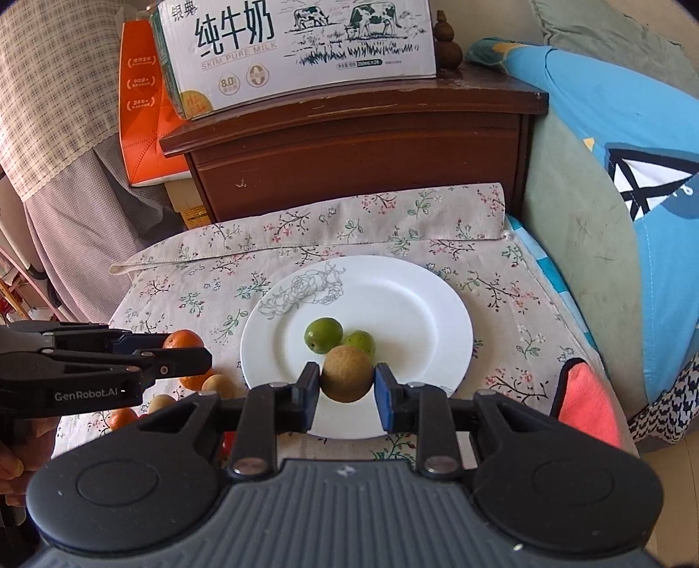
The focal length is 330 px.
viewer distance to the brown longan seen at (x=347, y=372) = 0.136 m
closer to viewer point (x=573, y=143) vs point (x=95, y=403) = point (x=95, y=403)
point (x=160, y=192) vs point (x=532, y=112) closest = point (x=532, y=112)
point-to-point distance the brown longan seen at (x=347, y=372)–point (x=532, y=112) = 0.369 m
